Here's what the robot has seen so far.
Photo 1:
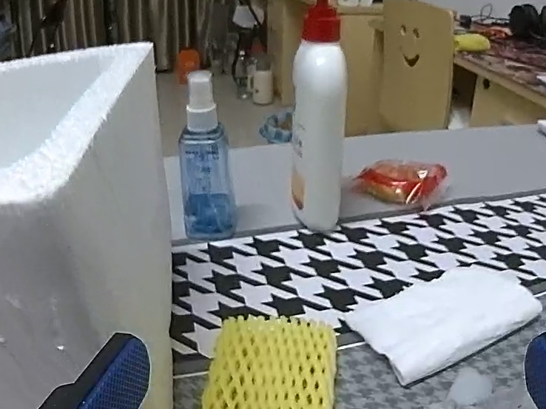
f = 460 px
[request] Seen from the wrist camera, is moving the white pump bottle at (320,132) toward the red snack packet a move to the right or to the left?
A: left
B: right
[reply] B: right
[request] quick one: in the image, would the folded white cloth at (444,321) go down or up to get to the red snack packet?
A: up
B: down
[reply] A: up
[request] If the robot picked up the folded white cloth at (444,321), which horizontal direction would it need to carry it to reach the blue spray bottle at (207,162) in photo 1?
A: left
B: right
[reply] A: left
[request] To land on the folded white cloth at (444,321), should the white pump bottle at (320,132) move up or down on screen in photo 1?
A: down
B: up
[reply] A: down
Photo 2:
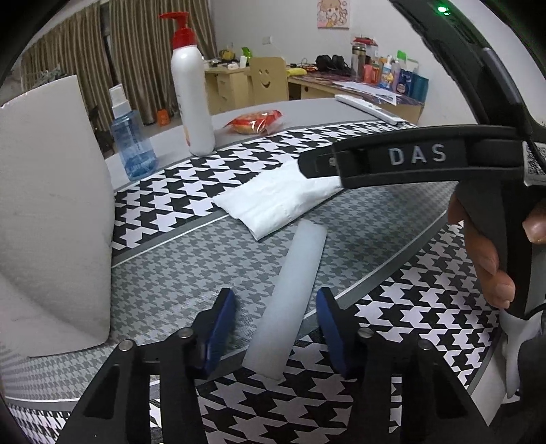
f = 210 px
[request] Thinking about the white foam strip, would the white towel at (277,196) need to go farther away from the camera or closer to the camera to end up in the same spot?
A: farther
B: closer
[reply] B: closer
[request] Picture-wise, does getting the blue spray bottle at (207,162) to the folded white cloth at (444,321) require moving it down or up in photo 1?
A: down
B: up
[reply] A: down
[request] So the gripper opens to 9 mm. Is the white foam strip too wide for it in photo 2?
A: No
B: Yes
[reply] B: Yes
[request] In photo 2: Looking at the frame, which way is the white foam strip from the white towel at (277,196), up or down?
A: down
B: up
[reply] A: down
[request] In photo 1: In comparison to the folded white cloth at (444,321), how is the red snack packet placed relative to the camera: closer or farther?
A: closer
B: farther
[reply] B: farther
